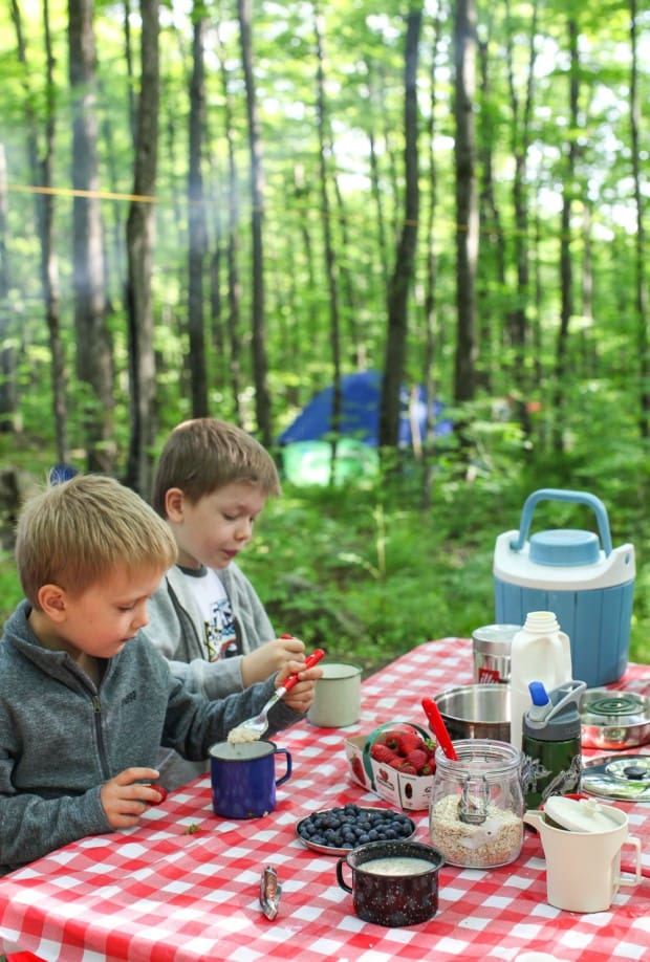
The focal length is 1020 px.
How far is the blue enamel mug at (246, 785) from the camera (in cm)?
160.0
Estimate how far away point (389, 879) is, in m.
1.24
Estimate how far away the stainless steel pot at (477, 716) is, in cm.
186.8
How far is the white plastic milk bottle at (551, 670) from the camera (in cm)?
164.4
